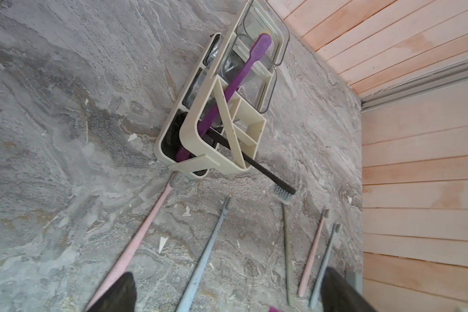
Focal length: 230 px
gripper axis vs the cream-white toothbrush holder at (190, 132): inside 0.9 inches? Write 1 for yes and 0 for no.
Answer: 0
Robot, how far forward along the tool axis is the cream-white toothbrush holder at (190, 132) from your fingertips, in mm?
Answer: 140
